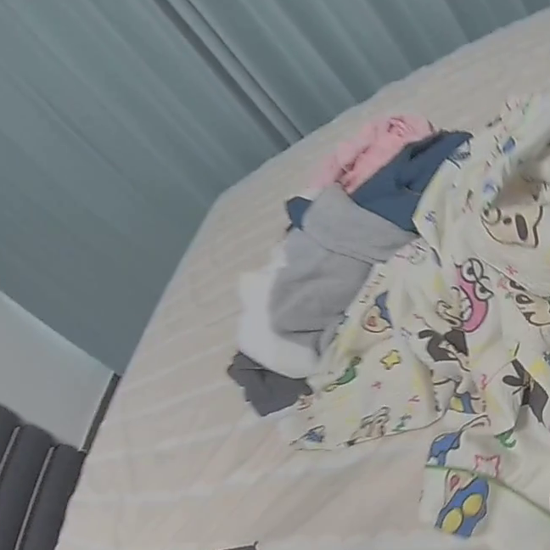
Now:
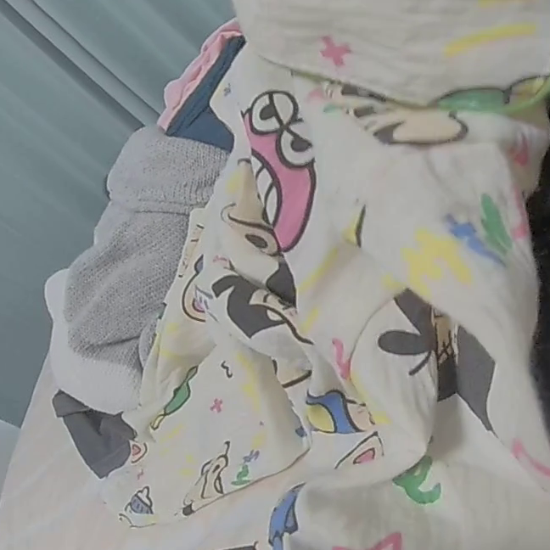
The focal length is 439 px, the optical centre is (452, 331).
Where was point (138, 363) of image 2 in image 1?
[318, 348]
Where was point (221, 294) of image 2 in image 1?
[422, 338]
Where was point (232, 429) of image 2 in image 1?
[389, 400]
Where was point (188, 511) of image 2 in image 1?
[350, 443]
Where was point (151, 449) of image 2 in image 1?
[318, 403]
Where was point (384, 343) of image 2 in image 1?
[504, 379]
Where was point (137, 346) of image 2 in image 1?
[319, 337]
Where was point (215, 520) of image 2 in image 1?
[371, 451]
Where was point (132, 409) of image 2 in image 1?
[311, 376]
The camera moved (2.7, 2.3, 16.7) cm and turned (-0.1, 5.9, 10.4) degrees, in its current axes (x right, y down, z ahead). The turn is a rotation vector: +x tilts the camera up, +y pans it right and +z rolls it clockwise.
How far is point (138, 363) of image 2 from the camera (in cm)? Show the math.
In image 1: (318, 348)
Lens distortion: too large to triangulate
Estimated depth ≈ 23.7 cm
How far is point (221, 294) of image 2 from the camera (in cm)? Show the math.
In image 1: (422, 338)
Lens distortion: too large to triangulate
Estimated depth ≈ 13.8 cm
